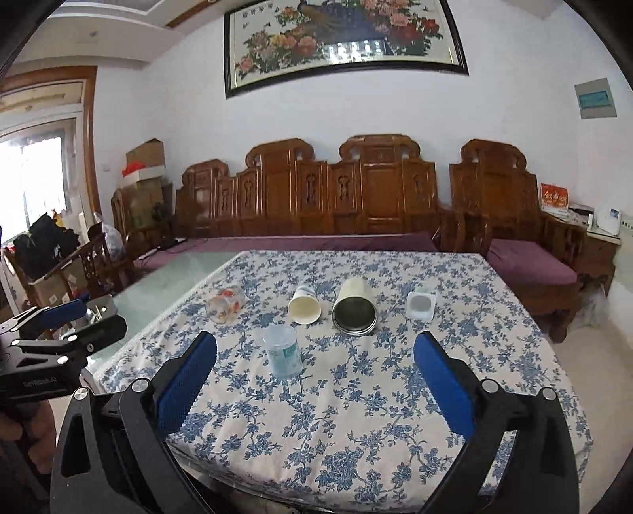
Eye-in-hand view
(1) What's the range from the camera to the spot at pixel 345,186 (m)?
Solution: 1.50 m.
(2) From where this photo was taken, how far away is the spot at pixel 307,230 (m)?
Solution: 1.61 m.
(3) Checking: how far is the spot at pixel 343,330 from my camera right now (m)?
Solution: 0.48 m.
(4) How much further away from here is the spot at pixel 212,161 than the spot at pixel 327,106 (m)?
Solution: 0.34 m.
